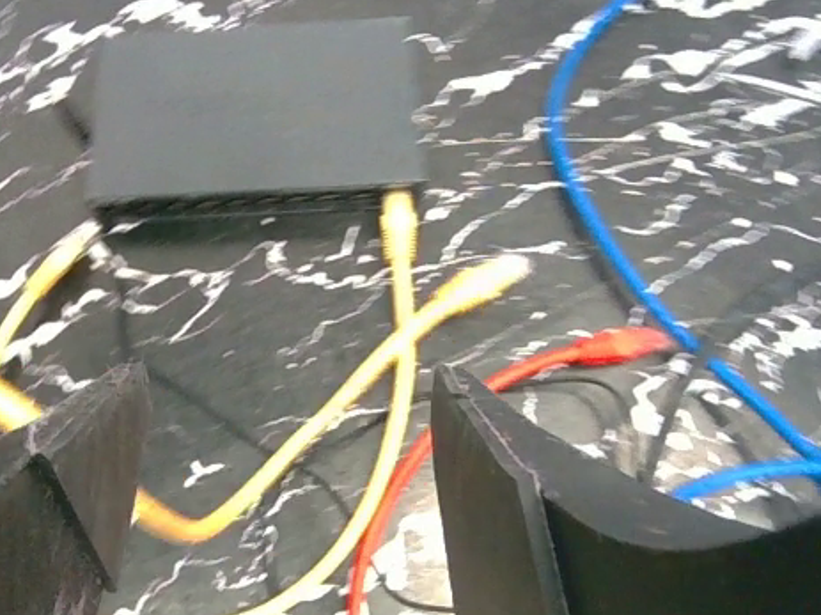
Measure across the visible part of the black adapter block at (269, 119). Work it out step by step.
True size ~ 15.3 cm
Endpoints: (94, 128), (409, 112)
Size in pixels = sqrt((409 - 94)**2 + (128 - 112)**2) = 315 px
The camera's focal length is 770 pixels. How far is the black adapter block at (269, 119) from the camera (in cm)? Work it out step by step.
Distance = focal length * true size / size in pixels = 770 * 15.3 / 315 = 37.4 cm
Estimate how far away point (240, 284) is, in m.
0.364
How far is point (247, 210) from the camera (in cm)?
37.9
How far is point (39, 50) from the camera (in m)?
0.428
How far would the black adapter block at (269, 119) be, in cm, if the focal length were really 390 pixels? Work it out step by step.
Distance = focal length * true size / size in pixels = 390 * 15.3 / 315 = 18.9 cm
